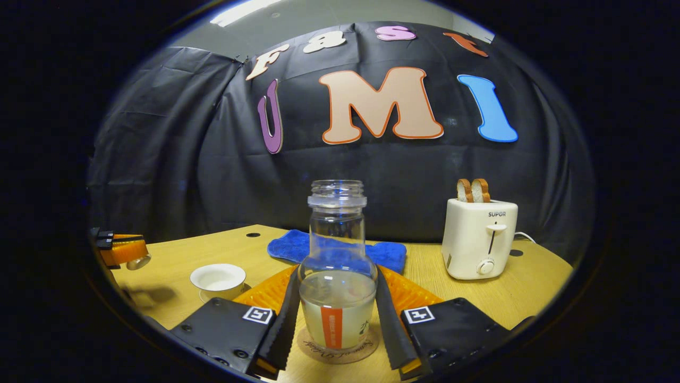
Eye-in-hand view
<question>I'd like to know which is nearer the camera: the spot at pixel (473, 222) or the spot at pixel (457, 152).
A: the spot at pixel (457, 152)
B: the spot at pixel (473, 222)</question>
<answer>B: the spot at pixel (473, 222)</answer>
<question>I'd like to know which is nearer the camera: the spot at pixel (325, 200) or the spot at pixel (371, 69).
A: the spot at pixel (371, 69)
B: the spot at pixel (325, 200)</question>
<answer>B: the spot at pixel (325, 200)</answer>
<question>I'd like to know which is nearer the camera: the spot at pixel (228, 135) or the spot at pixel (277, 240).
A: the spot at pixel (277, 240)
B: the spot at pixel (228, 135)</question>
<answer>A: the spot at pixel (277, 240)</answer>
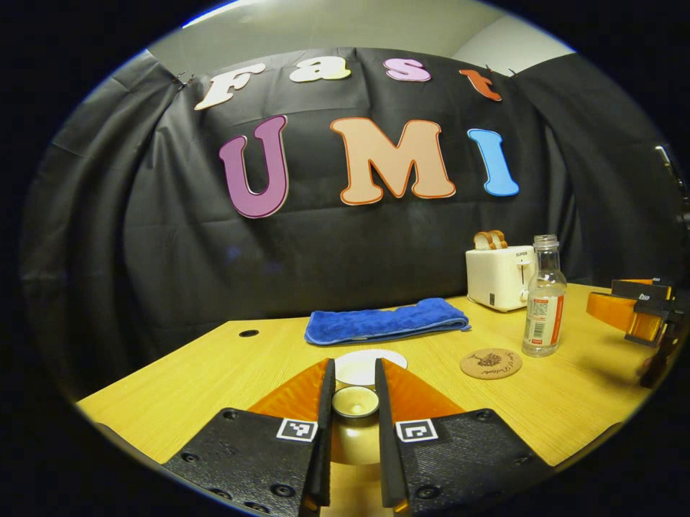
<question>I'd like to know which is nearer the camera: the spot at pixel (398, 326) or the spot at pixel (535, 210).
A: the spot at pixel (535, 210)
B: the spot at pixel (398, 326)</question>
<answer>B: the spot at pixel (398, 326)</answer>
<question>I'd like to know which is nearer the camera: the spot at pixel (463, 418) or the spot at pixel (394, 278).
A: the spot at pixel (463, 418)
B: the spot at pixel (394, 278)</question>
<answer>A: the spot at pixel (463, 418)</answer>
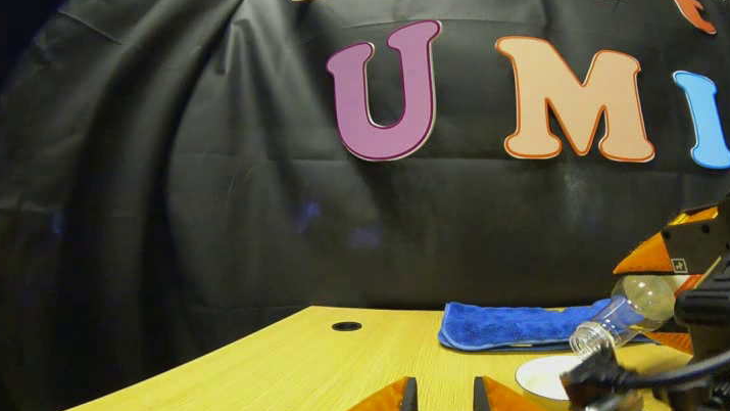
<question>I'd like to know which is nearer the camera: the spot at pixel (471, 216) or the spot at pixel (453, 317).
A: the spot at pixel (453, 317)
B: the spot at pixel (471, 216)</question>
<answer>A: the spot at pixel (453, 317)</answer>
<question>I'd like to know which is nearer the camera: the spot at pixel (368, 373) or the spot at pixel (335, 59).
A: the spot at pixel (335, 59)
B: the spot at pixel (368, 373)</question>
<answer>B: the spot at pixel (368, 373)</answer>
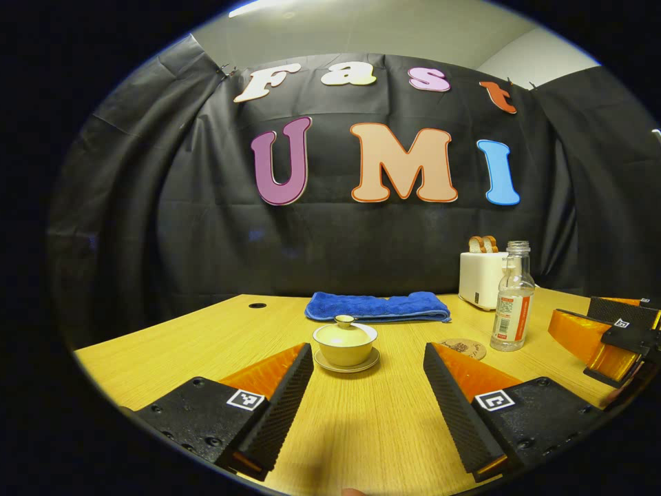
<question>I'd like to know which is nearer the camera: the spot at pixel (279, 288) or the spot at pixel (434, 173).
A: the spot at pixel (434, 173)
B: the spot at pixel (279, 288)</question>
<answer>A: the spot at pixel (434, 173)</answer>
<question>I'd like to know which is nearer the camera: the spot at pixel (540, 287) or the spot at pixel (324, 406).
A: the spot at pixel (540, 287)
B: the spot at pixel (324, 406)</question>
<answer>B: the spot at pixel (324, 406)</answer>
